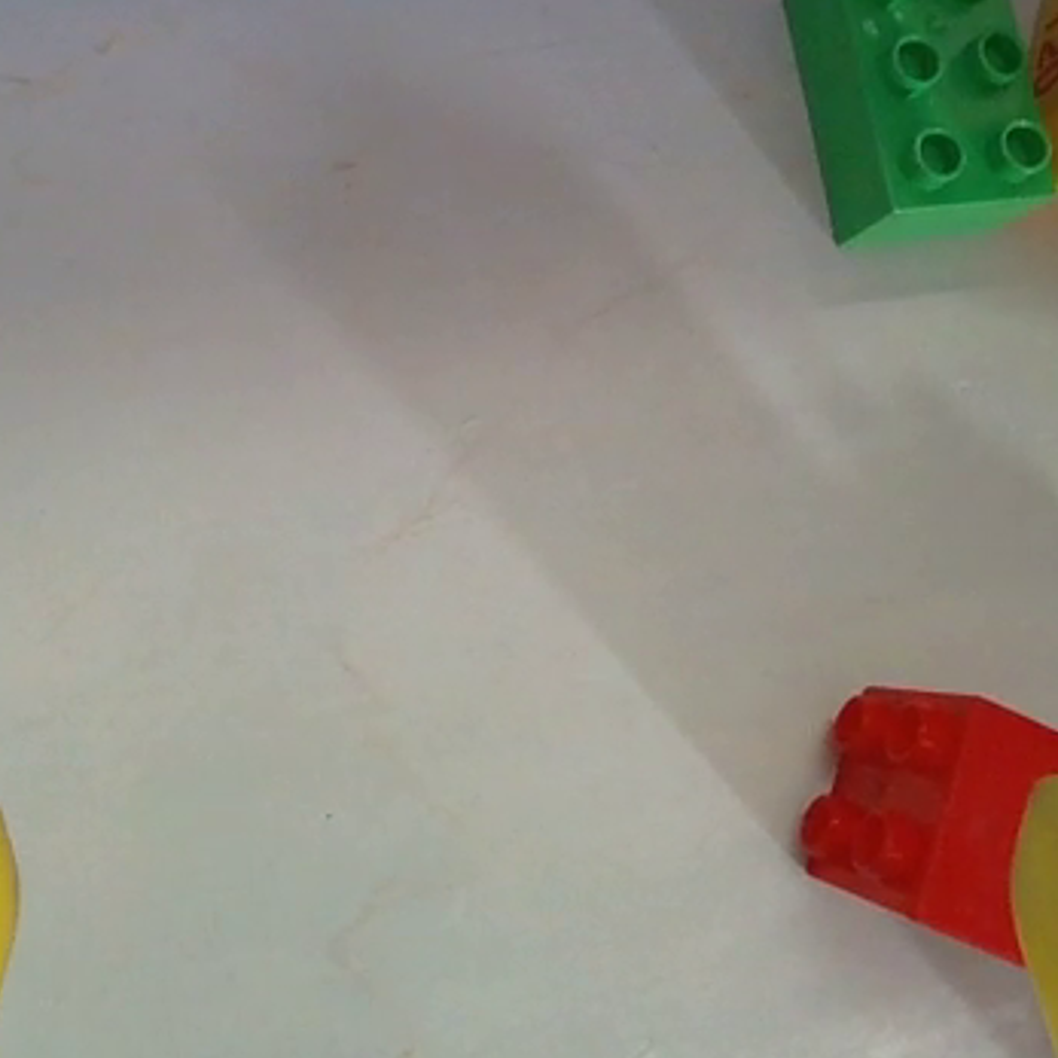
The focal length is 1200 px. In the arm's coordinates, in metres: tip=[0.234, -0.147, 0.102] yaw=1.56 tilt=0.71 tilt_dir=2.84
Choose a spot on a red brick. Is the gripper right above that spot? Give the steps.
Red brick: at (937, 812)
Spot straight below the gripper: (371, 764)
Gap right in the picture ≈ 0.074 m
Gap up in the picture ≈ -0.006 m
Picture right, in the arm's axes = (cos(yaw), sin(yaw)) = (cos(1.56), sin(1.56)) = (0.011, 1.000)
Picture up, in the arm's axes = (-sin(yaw), cos(yaw)) = (-1.000, 0.011)
Move = gap right × picture right + gap up × picture up = 0.074 × (0.011, 1.000) + (-0.006) × (-1.000, 0.011) = (0.007, 0.074) m
New position = tip + move = (0.234, -0.147) + (0.007, 0.074) = (0.241, -0.073) m
Length of the move = √(0.007² + 0.074²) = 0.074 m
Lined up (within 0.02 m)? 0.074 ≥ 0.02, so no
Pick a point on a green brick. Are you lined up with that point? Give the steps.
Green brick: at (919, 86)
Spot straight below the gripper: (371, 764)
Gap right in the picture ≈ 0.083 m
Gap up in the picture ≈ 0.104 m
Picture right, in the arm's axes = (cos(yaw), sin(yaw)) = (cos(1.56), sin(1.56)) = (0.011, 1.000)
Picture up, in the arm's axes = (-sin(yaw), cos(yaw)) = (-1.000, 0.011)
Move = gap right × picture right + gap up × picture up = 0.083 × (0.011, 1.000) + 0.104 × (-1.000, 0.011) = (-0.103, 0.084) m
New position = tip + move = (0.234, -0.147) + (-0.103, 0.084) = (0.131, -0.063) m
Length of the move = √((-0.103)² + 0.084²) = 0.133 m
Lined up (within 0.02 m)? 0.133 ≥ 0.02, so no
